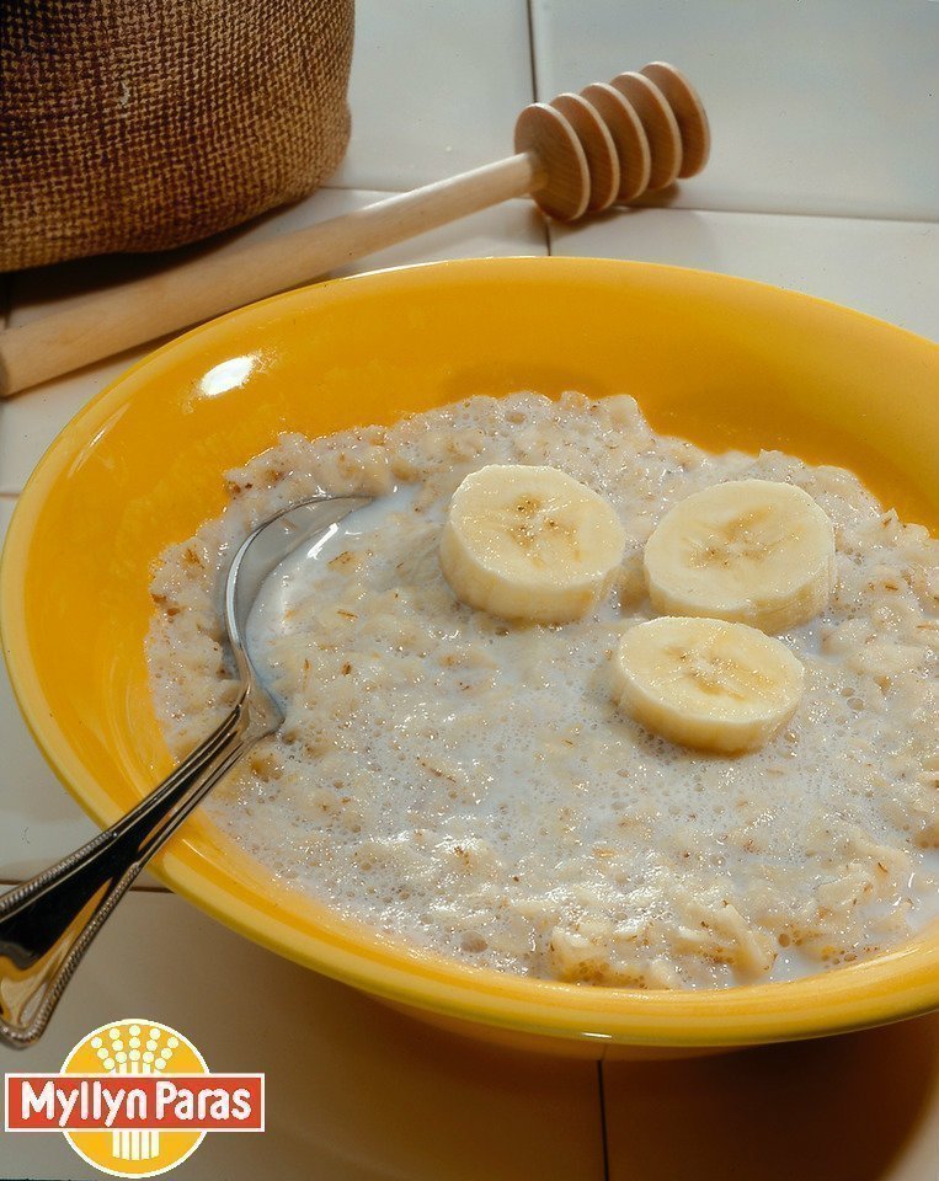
1. i need the depth for the banana slice at (742, 556)
(Unit: cm) Reply in plain English.
The photo places the banana slice at (742, 556) at a depth of 36.8 centimetres.
2. How wide is the banana slice at (742, 556) from the gripper's point of view in cm? Reply in plain English.
Edge to edge, the banana slice at (742, 556) spans 3.1 centimetres.
